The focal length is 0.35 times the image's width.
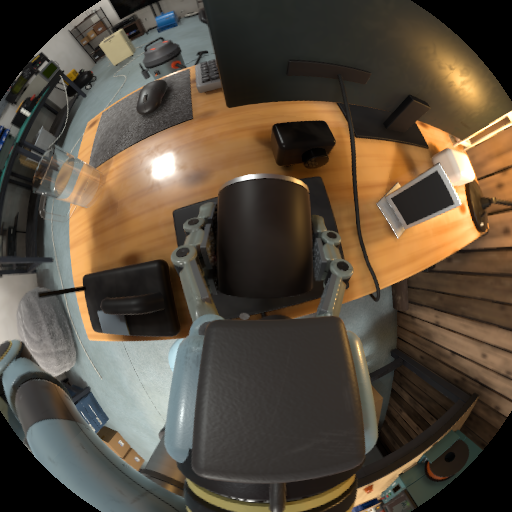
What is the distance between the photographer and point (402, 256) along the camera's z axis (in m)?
0.230

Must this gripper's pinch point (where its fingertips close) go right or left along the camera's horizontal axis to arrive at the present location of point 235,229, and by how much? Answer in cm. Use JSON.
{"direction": "left", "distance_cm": 1.9}

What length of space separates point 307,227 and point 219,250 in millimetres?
59

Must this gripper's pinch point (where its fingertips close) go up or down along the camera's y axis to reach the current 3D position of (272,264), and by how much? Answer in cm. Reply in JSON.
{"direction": "down", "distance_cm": 2.7}

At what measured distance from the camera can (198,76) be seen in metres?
0.228

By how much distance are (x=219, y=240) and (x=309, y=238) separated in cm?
5.9

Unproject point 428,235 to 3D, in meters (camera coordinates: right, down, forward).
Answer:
(0.328, -0.039, 0.230)

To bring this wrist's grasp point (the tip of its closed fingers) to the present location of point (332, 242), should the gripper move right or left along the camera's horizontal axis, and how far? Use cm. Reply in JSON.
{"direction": "right", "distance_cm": 4.5}

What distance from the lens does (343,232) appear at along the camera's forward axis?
23.3cm

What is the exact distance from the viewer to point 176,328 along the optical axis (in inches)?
8.44

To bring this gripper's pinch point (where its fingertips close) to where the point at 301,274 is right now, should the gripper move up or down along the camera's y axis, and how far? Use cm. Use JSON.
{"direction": "down", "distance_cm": 3.4}

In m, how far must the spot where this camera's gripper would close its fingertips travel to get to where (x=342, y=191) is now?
0.169

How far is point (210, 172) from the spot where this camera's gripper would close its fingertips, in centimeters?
15.6

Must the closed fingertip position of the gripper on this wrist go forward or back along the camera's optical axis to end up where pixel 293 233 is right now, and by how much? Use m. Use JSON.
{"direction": "back", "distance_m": 0.041}

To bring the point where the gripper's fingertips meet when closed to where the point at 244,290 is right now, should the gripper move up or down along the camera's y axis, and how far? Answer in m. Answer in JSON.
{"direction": "down", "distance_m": 0.042}

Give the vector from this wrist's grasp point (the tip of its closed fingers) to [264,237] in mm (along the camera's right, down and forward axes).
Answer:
(-2, 12, -45)

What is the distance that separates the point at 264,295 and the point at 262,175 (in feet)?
0.229

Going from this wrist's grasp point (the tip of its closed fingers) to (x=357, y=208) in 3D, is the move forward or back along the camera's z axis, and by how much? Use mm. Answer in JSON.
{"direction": "forward", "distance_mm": 66}

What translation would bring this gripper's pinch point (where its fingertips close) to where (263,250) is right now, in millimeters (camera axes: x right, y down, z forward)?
(-2, 19, -45)

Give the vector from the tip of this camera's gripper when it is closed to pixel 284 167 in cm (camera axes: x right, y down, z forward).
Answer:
(3.5, -10.6, 9.3)
